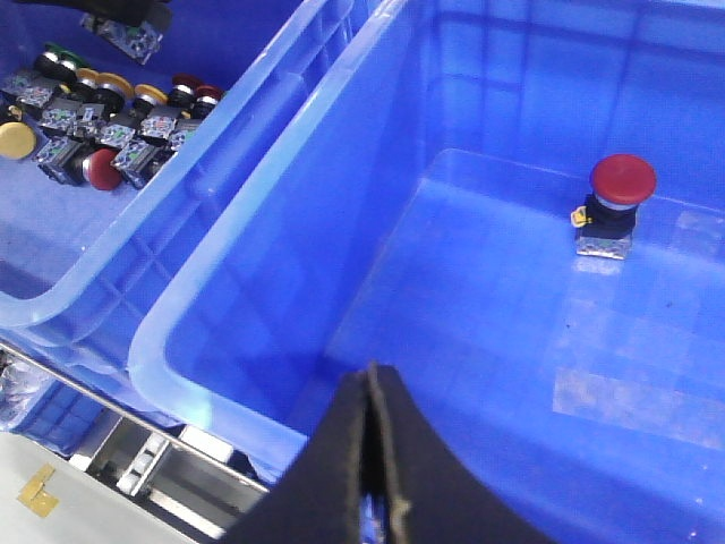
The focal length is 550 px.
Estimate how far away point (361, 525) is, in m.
0.068
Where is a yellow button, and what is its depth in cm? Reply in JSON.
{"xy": [18, 138], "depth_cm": 54.9}
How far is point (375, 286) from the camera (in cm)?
41.0
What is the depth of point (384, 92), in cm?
34.6
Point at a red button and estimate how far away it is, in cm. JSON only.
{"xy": [623, 178], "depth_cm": 33.9}
